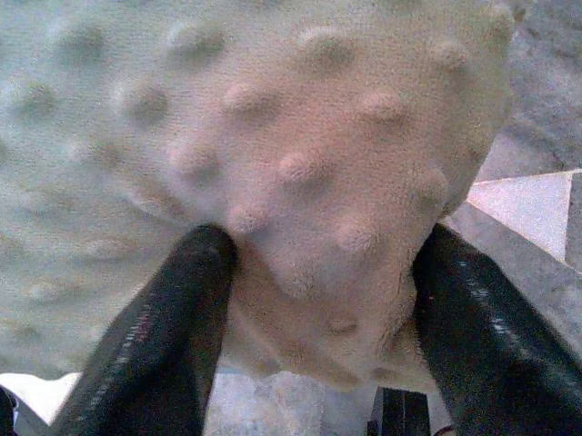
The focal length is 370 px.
1. Estimate how far from the lens the surface at (283, 117) is.
About 77 millimetres.
2. What's the camera's distance to the surface at (207, 113)?
About 81 millimetres.
3. Tell me the distance from the viewpoint to the surface at (45, 258).
About 101 millimetres.
4. please estimate depth for the surface at (527, 305)
About 65 millimetres.
